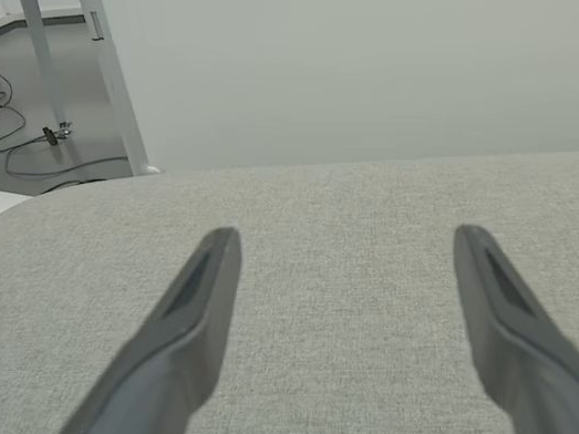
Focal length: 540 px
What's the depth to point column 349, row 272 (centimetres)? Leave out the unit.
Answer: 32.1
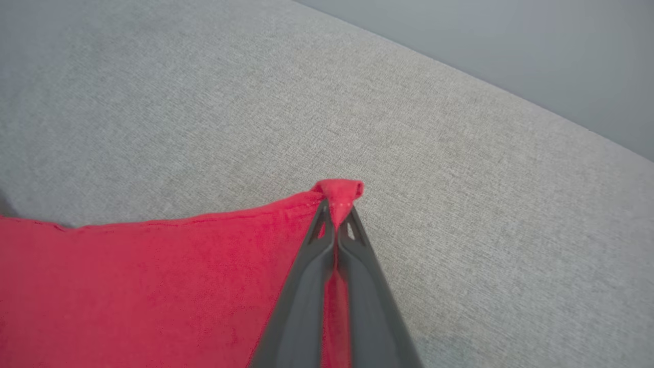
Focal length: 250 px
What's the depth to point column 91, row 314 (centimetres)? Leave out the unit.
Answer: 14.6
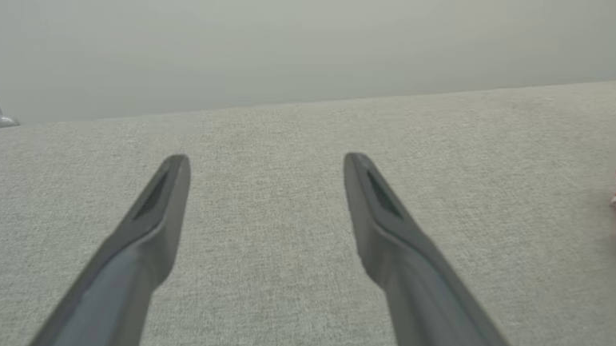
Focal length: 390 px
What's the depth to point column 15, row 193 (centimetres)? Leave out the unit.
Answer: 26.8
